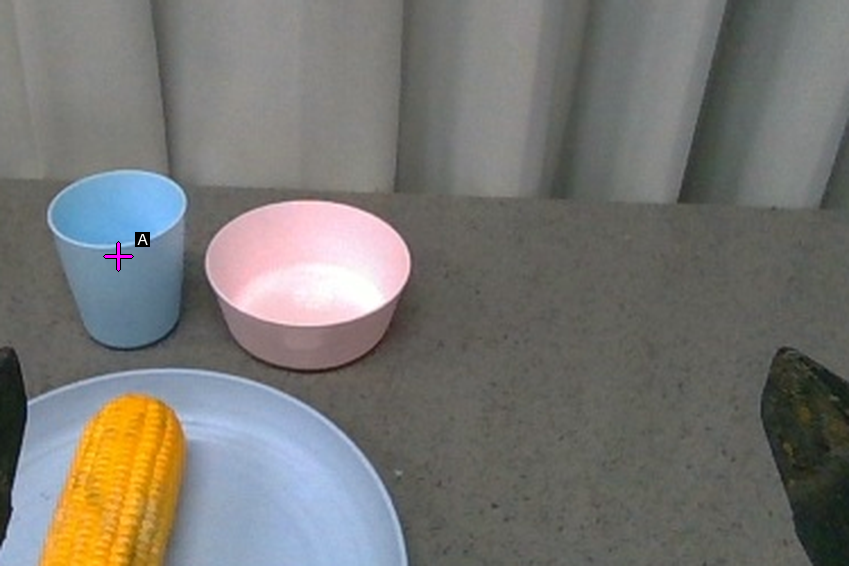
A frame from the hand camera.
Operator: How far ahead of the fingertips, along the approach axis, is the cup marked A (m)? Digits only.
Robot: 0.320
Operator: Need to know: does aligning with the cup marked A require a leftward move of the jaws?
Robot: yes
